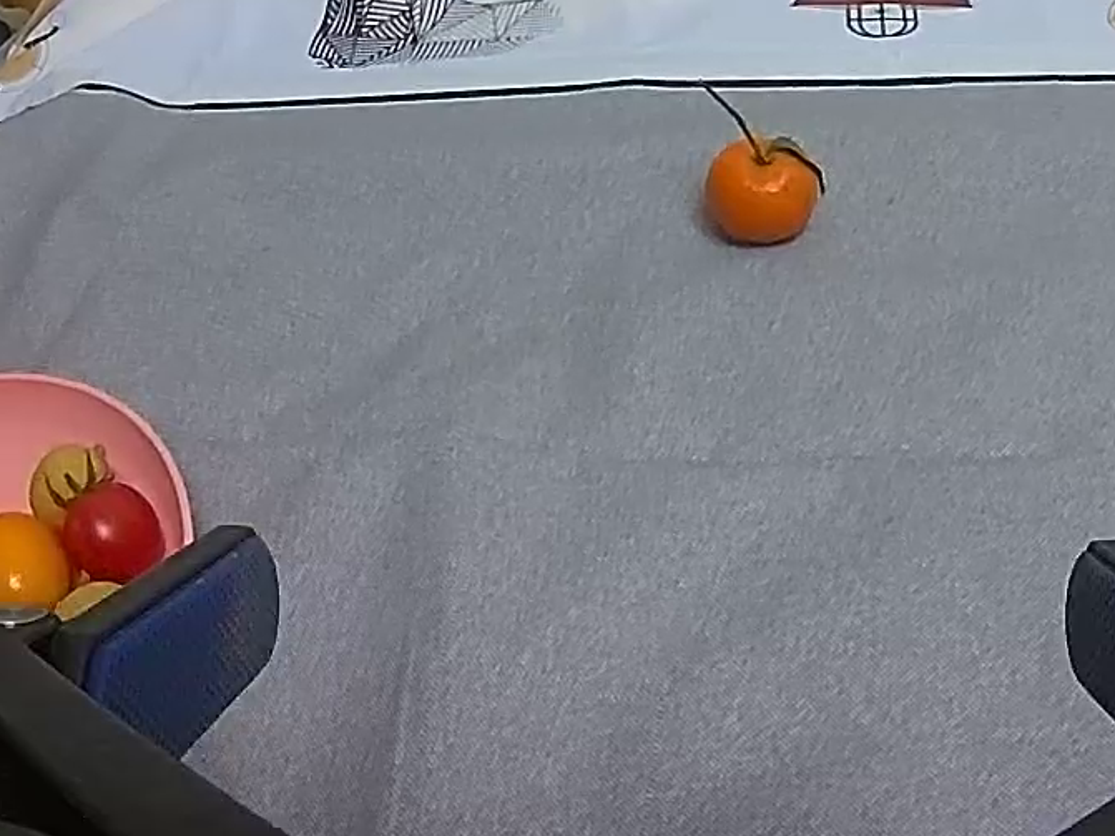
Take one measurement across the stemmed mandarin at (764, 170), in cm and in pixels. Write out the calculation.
Real size ≈ 4.1 cm
Opposite edges: (707, 168), (824, 174)
Apparent size = sqrt((824 - 707)^2 + (174 - 168)^2) = 117 px
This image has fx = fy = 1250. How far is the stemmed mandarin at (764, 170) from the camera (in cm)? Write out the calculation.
Depth = focal length * real size / apparent size = 1250 * 4.1 / 117 = 43.8 cm
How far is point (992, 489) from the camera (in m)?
0.350
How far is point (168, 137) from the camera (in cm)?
54.2
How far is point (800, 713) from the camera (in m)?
0.302
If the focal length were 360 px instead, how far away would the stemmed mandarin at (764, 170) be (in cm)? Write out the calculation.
Depth = focal length * real size / apparent size = 360 * 4.1 / 117 = 12.6 cm
